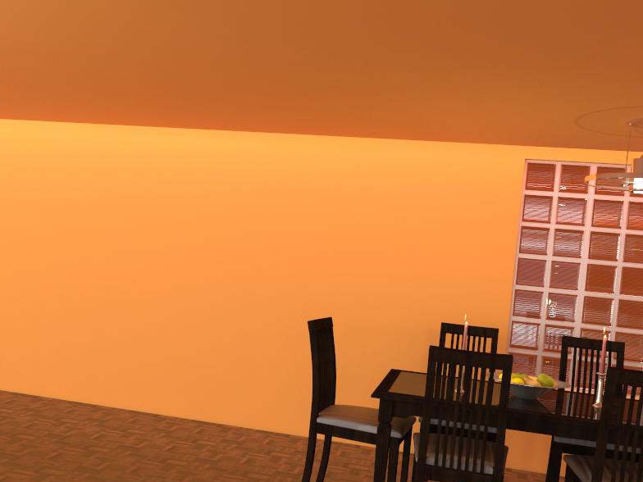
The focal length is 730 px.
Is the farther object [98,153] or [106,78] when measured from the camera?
[98,153]

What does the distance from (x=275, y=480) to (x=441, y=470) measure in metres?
1.11

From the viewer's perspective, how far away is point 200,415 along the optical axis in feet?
14.4

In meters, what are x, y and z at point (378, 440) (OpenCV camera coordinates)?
(0.22, 0.77, 2.78)

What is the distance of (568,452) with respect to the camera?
124 inches

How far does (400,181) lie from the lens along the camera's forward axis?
4220 mm

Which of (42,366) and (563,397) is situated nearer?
(563,397)

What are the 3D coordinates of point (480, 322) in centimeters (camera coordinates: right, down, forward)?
(89, 46, 410)

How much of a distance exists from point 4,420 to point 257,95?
237 centimetres

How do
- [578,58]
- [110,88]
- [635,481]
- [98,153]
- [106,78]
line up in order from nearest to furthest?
[578,58]
[635,481]
[106,78]
[110,88]
[98,153]

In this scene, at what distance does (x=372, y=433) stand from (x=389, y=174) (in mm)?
1740

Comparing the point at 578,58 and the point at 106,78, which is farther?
the point at 106,78

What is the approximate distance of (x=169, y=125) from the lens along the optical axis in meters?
3.97

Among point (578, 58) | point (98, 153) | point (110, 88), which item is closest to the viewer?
point (578, 58)

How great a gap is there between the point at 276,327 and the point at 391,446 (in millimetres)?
1541

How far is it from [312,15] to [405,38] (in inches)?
11.5

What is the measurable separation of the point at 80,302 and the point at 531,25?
351 centimetres

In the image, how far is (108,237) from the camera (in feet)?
15.0

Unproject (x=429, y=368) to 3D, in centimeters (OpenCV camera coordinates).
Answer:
(37, 44, 252)

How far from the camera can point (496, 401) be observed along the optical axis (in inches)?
112

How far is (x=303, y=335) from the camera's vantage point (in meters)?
4.30

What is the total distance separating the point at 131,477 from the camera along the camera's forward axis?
10.5ft

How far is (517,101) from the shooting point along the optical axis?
276cm
